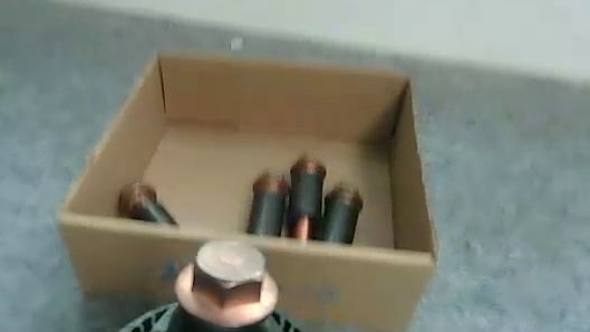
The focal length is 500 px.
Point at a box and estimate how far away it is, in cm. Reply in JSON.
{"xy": [202, 124], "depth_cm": 33.7}
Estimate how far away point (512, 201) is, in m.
0.293
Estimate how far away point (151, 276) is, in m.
0.222
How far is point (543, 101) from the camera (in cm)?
37.3
